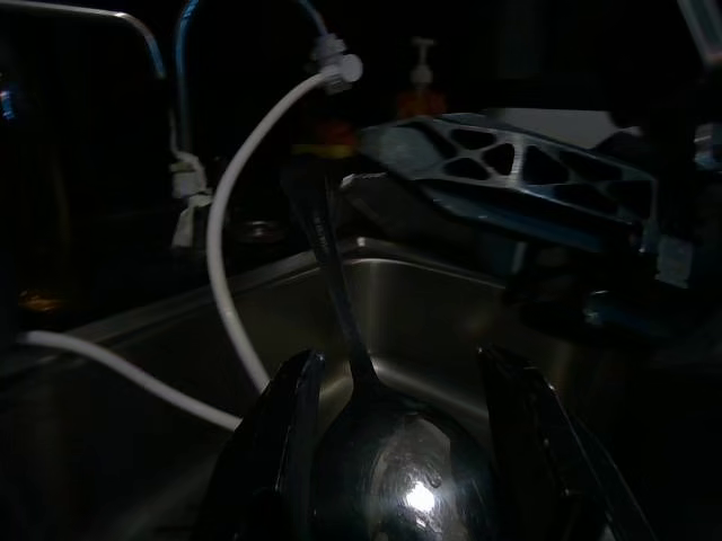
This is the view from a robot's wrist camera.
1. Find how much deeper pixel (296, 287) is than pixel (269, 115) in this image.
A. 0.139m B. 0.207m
A
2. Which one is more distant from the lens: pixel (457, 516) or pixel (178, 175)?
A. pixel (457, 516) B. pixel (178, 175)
B
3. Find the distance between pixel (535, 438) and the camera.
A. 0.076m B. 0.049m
A
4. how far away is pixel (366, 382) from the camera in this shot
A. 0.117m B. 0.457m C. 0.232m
A
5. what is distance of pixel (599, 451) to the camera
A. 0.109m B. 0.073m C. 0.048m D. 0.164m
B
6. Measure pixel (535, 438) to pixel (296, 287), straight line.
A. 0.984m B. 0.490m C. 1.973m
B
